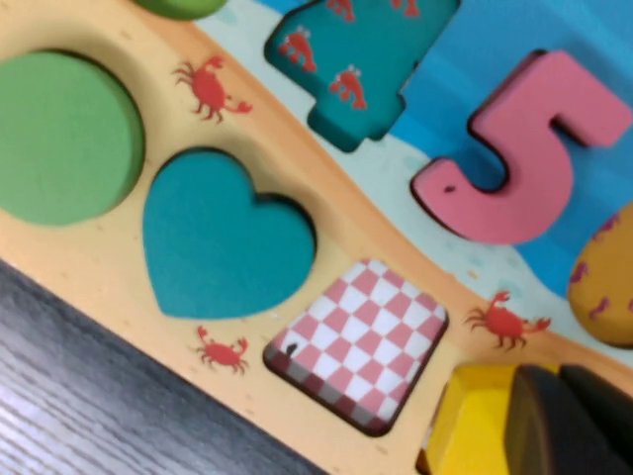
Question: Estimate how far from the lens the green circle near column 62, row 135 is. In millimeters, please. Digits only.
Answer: 116

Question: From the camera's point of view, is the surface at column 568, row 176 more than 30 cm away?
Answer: no

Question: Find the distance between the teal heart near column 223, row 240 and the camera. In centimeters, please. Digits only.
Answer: 12

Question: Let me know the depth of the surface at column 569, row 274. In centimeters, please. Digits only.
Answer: 13

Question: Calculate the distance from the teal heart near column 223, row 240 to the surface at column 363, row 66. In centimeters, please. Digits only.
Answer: 5

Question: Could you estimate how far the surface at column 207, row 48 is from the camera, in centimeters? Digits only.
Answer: 12

